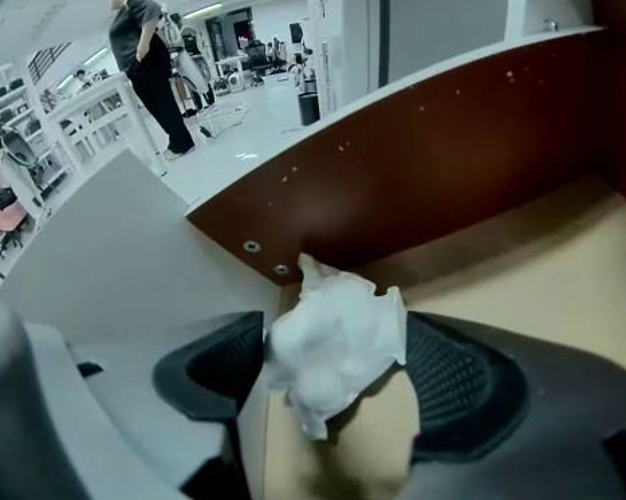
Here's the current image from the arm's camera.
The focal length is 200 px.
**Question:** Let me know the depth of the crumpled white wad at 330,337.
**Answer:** About 3.5 in.

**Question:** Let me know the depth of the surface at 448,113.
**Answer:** About 2.5 in.

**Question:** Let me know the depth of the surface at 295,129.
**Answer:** About 58.5 in.

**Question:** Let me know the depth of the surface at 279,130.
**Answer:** About 59.5 in.

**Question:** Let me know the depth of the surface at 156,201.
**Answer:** About 4.3 in.

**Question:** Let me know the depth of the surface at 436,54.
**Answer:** About 6.3 in.

